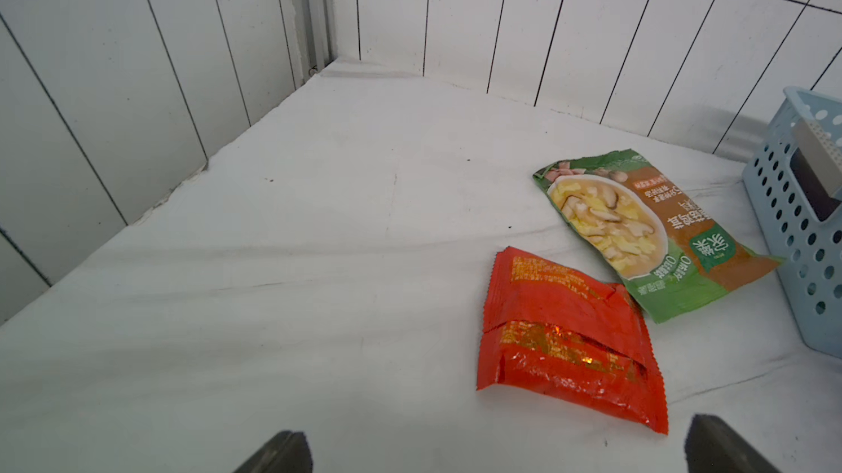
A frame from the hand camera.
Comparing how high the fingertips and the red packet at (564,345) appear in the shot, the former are lower.
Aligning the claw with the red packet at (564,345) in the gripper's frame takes 4.5 centimeters to the right and 4.2 centimeters down.
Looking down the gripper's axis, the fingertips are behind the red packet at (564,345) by 7.7 centimeters.
